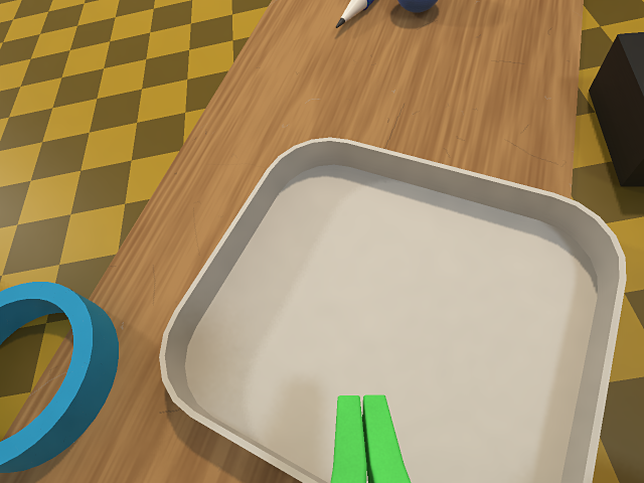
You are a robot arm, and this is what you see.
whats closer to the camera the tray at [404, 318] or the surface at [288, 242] the tray at [404, 318]
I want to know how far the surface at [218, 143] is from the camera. about 30.6 cm
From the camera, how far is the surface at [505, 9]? about 33.4 cm
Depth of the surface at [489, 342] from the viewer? about 20.5 cm
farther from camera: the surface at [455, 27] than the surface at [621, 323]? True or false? true
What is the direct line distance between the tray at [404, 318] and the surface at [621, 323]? about 10.8 cm
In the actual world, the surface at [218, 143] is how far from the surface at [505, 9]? about 25.7 cm
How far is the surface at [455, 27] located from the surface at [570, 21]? about 8.5 cm
